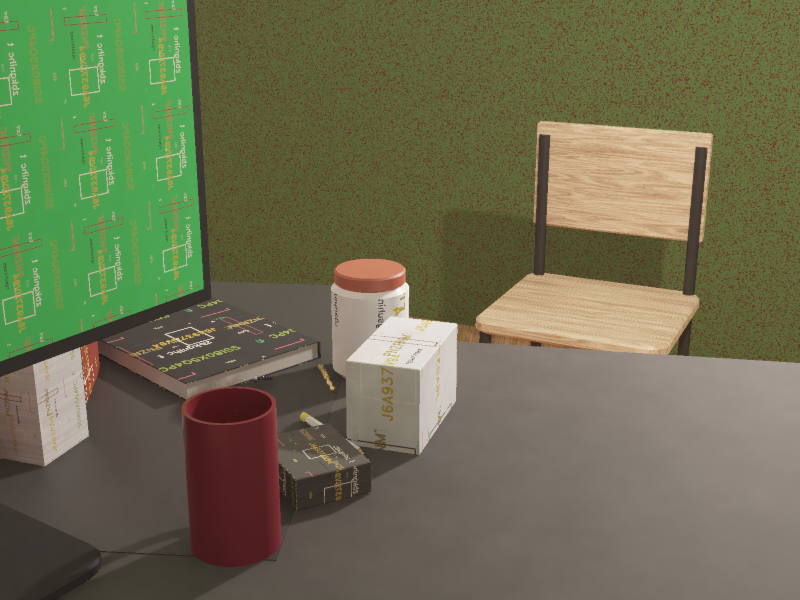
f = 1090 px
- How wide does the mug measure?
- 65 millimetres.
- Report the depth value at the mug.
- 768 millimetres.
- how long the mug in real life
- 130 millimetres.
